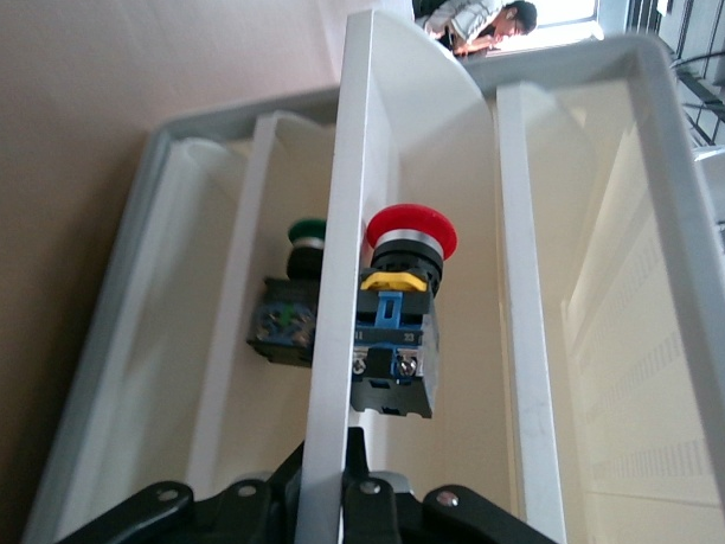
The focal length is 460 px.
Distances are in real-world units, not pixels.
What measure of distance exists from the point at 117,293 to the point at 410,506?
20.1cm

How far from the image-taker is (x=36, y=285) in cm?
21.6

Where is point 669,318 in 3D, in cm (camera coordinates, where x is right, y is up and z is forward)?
(13.2, -2.0, 19.5)

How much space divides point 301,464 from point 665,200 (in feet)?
0.579

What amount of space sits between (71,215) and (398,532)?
228 millimetres

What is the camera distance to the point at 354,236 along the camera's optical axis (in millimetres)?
160

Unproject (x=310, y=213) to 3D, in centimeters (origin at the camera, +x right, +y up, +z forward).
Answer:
(-3.2, 3.6, 28.7)

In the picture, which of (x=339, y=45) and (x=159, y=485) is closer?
(x=159, y=485)

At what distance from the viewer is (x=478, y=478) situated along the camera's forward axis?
306 mm

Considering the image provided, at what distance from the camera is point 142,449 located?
0.239m

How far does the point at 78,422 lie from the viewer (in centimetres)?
22.2

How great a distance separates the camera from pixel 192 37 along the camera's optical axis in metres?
0.331

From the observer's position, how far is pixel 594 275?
30.4 centimetres

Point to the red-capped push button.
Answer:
(401,312)

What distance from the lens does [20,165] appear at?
211mm

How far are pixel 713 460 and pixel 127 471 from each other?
10.04 inches

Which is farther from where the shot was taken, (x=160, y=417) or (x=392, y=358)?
(x=160, y=417)

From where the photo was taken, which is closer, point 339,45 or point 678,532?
point 678,532
